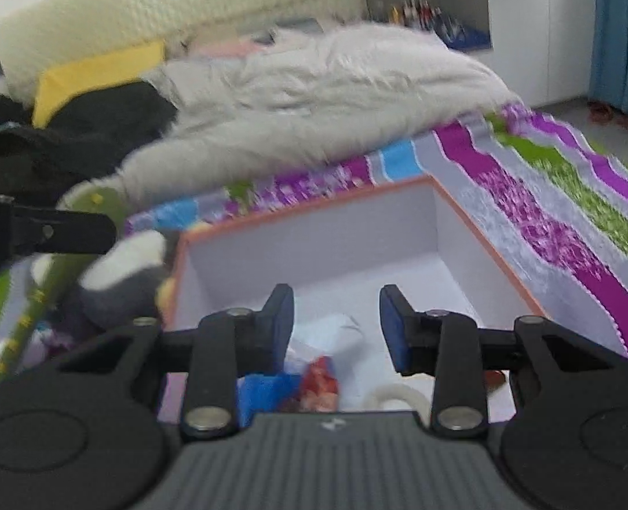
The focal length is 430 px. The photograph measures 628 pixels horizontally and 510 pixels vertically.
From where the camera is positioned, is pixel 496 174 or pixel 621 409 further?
pixel 496 174

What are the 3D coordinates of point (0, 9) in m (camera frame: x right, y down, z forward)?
(-1.592, -1.124, 1.440)

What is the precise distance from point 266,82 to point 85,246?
965mm

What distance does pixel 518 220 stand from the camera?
1.845 feet

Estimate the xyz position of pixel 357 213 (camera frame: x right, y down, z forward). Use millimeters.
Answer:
(52, -49, 507)

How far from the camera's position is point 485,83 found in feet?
3.102

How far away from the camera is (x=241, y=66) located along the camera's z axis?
1140 millimetres

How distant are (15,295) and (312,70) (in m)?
0.889

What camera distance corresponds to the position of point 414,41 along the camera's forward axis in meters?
1.200

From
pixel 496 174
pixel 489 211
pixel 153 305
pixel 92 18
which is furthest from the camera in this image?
pixel 92 18

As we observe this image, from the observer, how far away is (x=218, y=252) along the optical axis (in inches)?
20.01

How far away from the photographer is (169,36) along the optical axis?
66.37 inches

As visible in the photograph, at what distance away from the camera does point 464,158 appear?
708 mm

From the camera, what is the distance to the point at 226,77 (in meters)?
1.112

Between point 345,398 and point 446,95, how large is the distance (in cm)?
71.0

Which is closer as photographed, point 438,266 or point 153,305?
point 153,305

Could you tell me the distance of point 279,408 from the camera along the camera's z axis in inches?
12.91

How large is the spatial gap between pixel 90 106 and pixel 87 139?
236 mm

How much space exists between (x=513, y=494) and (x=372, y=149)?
2.472 ft

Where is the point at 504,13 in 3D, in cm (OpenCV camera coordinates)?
(84.1, -104.6, 154.2)

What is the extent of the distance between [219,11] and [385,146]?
4.548ft

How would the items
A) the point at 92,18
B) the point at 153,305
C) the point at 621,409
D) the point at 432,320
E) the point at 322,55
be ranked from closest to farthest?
the point at 621,409
the point at 432,320
the point at 153,305
the point at 322,55
the point at 92,18
